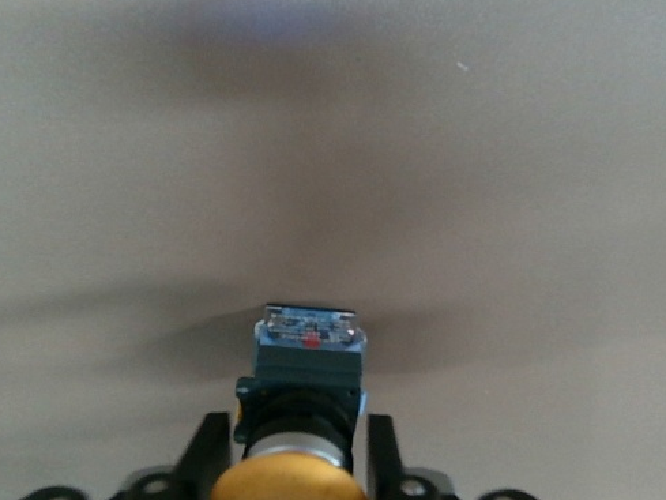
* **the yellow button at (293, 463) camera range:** 4.7 inches.
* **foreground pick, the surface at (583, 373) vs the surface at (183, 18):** The surface at (183, 18).
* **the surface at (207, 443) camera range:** 5.4 inches.
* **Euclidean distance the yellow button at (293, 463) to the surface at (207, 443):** 1.2 inches.
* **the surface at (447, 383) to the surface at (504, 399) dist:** 1.0 inches.
